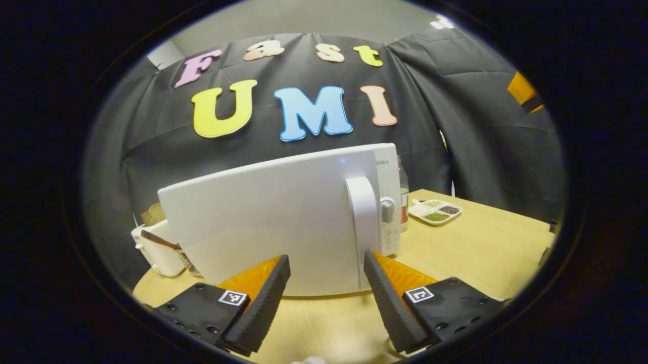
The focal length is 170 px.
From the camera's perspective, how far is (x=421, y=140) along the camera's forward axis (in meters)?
0.822

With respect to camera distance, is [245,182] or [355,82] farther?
[355,82]

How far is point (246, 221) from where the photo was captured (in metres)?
0.159

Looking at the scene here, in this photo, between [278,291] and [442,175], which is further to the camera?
[442,175]

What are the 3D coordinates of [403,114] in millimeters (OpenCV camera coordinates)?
(488, -489, 825)

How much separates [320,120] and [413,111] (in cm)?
63.4

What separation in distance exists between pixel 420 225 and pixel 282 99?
2.690 feet

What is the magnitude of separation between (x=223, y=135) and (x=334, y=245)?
2.282 ft

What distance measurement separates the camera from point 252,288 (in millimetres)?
78

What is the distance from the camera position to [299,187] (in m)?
0.156

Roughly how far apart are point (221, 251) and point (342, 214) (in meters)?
0.166

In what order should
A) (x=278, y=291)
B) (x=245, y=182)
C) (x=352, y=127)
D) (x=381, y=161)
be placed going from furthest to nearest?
(x=352, y=127), (x=381, y=161), (x=245, y=182), (x=278, y=291)

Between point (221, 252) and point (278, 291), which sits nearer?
point (278, 291)

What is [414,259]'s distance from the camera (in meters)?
0.278

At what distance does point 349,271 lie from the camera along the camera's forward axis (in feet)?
0.573

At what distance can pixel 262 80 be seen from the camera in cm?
63.4

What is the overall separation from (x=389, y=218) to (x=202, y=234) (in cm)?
28.8

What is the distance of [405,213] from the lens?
390mm

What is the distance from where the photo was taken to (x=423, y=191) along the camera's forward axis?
26.54 inches

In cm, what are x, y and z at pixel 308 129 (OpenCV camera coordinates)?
(-7.1, -28.9, 71.1)

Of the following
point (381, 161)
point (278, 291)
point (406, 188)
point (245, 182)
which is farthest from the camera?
point (406, 188)

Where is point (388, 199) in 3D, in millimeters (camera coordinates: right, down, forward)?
(111, 30, 262)

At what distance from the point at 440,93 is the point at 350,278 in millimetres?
1208
